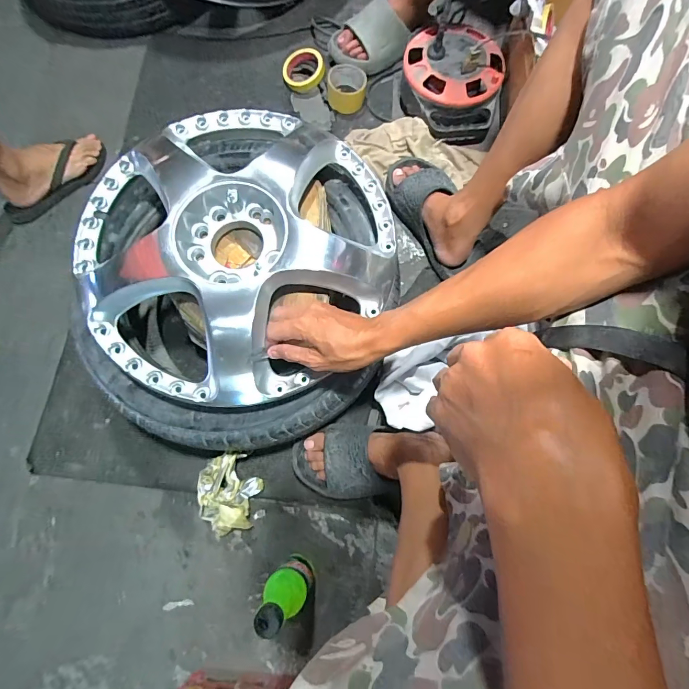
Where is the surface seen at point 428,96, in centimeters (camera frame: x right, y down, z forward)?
(16.9, -50.1, 78.7)

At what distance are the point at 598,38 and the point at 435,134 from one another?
414 millimetres

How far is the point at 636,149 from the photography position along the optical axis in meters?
0.352

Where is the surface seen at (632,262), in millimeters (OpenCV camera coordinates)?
(221, -63, 298)

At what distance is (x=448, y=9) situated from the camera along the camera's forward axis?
0.936 metres

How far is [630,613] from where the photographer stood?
13.3cm

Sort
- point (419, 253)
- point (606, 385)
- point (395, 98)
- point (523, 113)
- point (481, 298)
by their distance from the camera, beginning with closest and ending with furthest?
1. point (606, 385)
2. point (481, 298)
3. point (523, 113)
4. point (419, 253)
5. point (395, 98)

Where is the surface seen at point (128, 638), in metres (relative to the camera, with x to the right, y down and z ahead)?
(-0.334, 0.455, 0.602)

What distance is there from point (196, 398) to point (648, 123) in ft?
1.816

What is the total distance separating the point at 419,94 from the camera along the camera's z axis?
80.5cm

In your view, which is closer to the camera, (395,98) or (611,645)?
(611,645)

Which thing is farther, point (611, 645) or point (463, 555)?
point (463, 555)

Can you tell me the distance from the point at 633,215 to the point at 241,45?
104.9cm

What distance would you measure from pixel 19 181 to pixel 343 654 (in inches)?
38.21

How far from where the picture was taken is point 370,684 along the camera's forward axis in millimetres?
221

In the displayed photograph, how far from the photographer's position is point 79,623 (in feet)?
1.986

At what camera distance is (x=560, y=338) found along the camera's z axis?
347 millimetres

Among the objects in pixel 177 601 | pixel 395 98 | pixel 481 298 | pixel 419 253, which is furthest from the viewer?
pixel 395 98

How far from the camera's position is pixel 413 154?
794 mm

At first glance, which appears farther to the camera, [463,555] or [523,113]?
[523,113]

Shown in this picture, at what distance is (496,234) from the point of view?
0.733 metres

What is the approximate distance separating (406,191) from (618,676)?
71.4 centimetres

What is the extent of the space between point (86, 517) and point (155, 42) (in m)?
1.073
